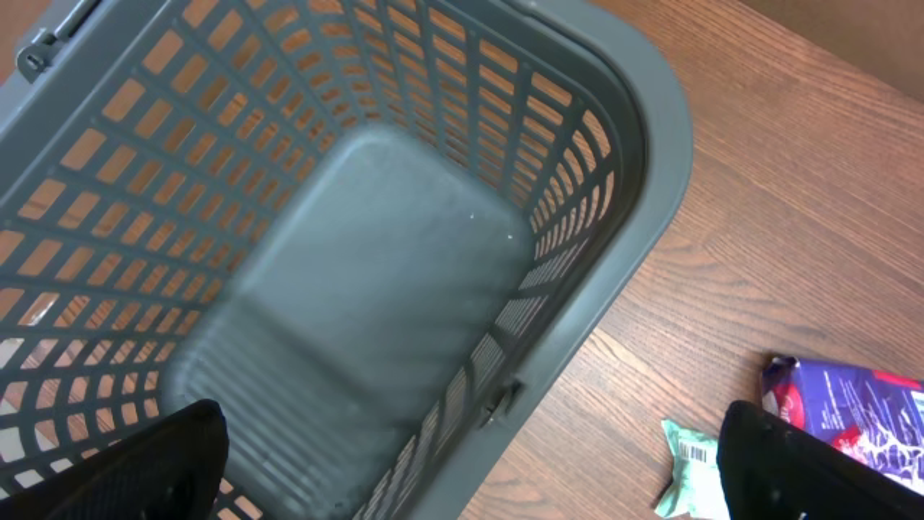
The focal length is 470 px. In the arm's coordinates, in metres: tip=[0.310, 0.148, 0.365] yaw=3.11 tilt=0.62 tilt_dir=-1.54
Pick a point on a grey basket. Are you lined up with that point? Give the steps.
Grey basket: at (456, 130)
Going straight down, the gripper lands at: (479, 357)
Error right in the image ≈ -0.018 m
Error up in the image ≈ 0.191 m
Image right, in the arm's axes = (cos(yaw), sin(yaw)) = (cos(3.11), sin(3.11)) = (-1.000, 0.032)
Image up, in the arm's axes = (-sin(yaw), cos(yaw)) = (-0.032, -1.000)
Move = error right × image right + error up × image up = -0.018 × (-1.000, 0.032) + 0.191 × (-0.032, -1.000) = (0.012, -0.192) m
Target = tip + move = (0.310, 0.148) + (0.012, -0.192) = (0.322, -0.044) m
Length of the move = √(0.012² + (-0.192)²) = 0.192 m
Lined up (within 0.02 m)? 0.192 ≥ 0.02, so no
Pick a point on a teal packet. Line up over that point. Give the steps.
Teal packet: at (695, 496)
Going straight down, the gripper lands at: (479, 357)
Error right in the image ≈ 0.198 m
Error up in the image ≈ -0.122 m
Image right, in the arm's axes = (cos(yaw), sin(yaw)) = (cos(3.11), sin(3.11)) = (-1.000, 0.032)
Image up, in the arm's axes = (-sin(yaw), cos(yaw)) = (-0.032, -1.000)
Move = error right × image right + error up × image up = 0.198 × (-1.000, 0.032) + (-0.122) × (-0.032, -1.000) = (-0.194, 0.128) m
Target = tip + move = (0.310, 0.148) + (-0.194, 0.128) = (0.116, 0.276) m
Length of the move = √((-0.194)² + 0.128²) = 0.232 m
Already lined up (within 0.02 m)? 0.232 ≥ 0.02, so no
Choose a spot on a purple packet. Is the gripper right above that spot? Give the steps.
Purple packet: at (855, 405)
Going straight down, the gripper lands at: (479, 357)
Error right in the image ≈ 0.310 m
Error up in the image ≈ -0.033 m
Image right, in the arm's axes = (cos(yaw), sin(yaw)) = (cos(3.11), sin(3.11)) = (-1.000, 0.032)
Image up, in the arm's axes = (-sin(yaw), cos(yaw)) = (-0.032, -1.000)
Move = error right × image right + error up × image up = 0.310 × (-1.000, 0.032) + (-0.033) × (-0.032, -1.000) = (-0.309, 0.043) m
Target = tip + move = (0.310, 0.148) + (-0.309, 0.043) = (0.001, 0.191) m
Length of the move = √((-0.309)² + 0.043²) = 0.312 m
Lined up (within 0.02 m)? 0.312 ≥ 0.02, so no
